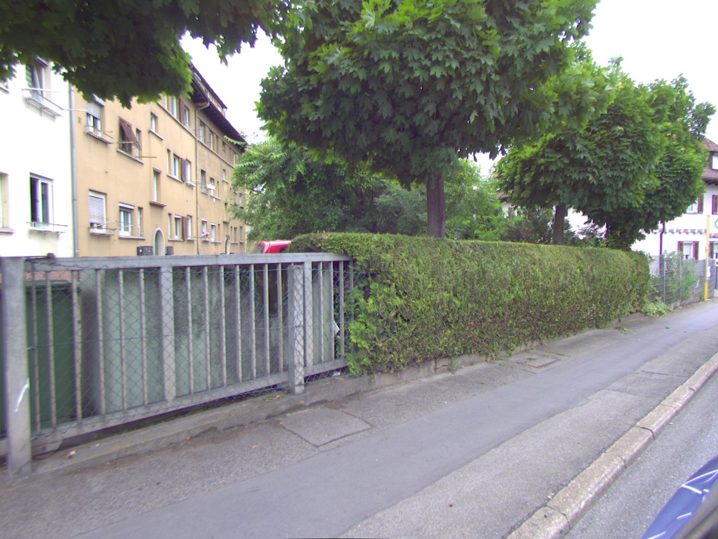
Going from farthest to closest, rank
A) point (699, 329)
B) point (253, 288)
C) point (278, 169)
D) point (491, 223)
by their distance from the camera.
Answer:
point (491, 223) > point (278, 169) > point (699, 329) > point (253, 288)

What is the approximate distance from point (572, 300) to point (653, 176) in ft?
10.2

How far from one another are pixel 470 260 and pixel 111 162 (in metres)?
13.9

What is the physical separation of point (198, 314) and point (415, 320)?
2.33m

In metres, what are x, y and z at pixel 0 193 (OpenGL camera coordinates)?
(-7.81, 1.60, -9.33)

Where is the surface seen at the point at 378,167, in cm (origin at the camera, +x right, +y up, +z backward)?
(26, 130, -591)

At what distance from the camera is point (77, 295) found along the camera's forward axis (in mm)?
3141

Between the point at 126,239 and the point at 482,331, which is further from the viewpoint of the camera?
the point at 126,239

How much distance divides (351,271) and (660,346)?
627 centimetres

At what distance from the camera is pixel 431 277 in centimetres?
502

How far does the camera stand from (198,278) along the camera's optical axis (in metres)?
3.48

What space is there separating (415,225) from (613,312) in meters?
5.75

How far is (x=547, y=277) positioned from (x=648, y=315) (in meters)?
6.53

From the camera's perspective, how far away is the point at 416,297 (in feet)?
15.8

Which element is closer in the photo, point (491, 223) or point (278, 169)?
point (278, 169)

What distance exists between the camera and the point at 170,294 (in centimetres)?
331

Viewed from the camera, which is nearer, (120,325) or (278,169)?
(120,325)

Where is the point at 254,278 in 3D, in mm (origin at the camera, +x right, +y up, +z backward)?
(-866, -74, -3648)

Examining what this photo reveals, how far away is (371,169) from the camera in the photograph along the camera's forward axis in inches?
233

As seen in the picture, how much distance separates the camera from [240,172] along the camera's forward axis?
1353 centimetres

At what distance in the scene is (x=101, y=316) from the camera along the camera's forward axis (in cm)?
289

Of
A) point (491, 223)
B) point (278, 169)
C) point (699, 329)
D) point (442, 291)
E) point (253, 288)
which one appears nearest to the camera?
point (253, 288)

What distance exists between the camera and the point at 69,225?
12.1 metres
